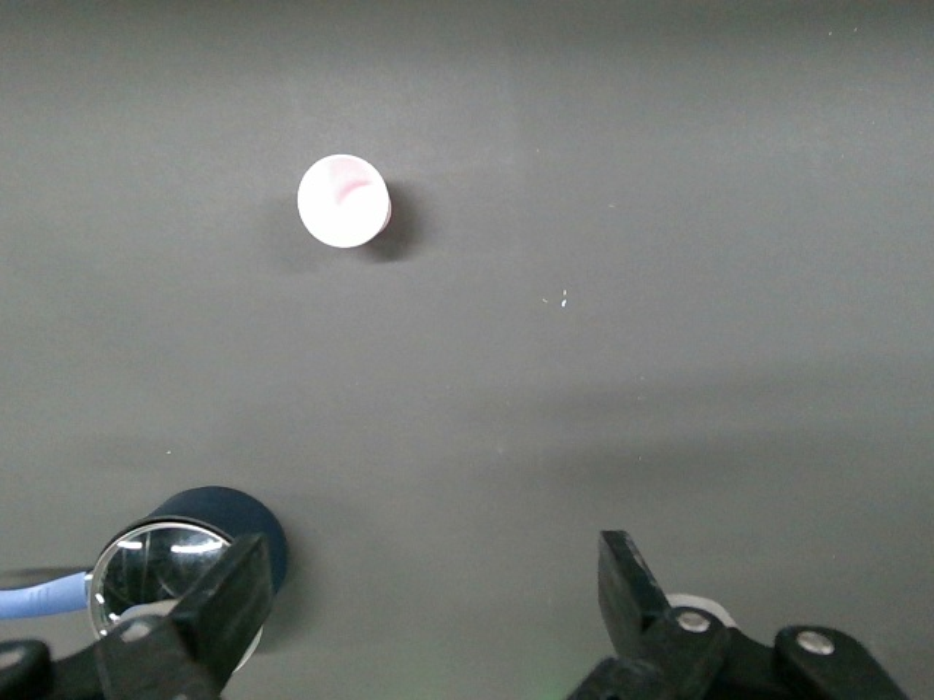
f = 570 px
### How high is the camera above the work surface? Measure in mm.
The camera is at 567mm.

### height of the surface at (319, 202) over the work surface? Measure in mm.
It's 74mm up.

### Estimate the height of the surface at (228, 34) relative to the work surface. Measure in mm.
It's 0mm up.

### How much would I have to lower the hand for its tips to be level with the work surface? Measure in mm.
The drop is 417mm.

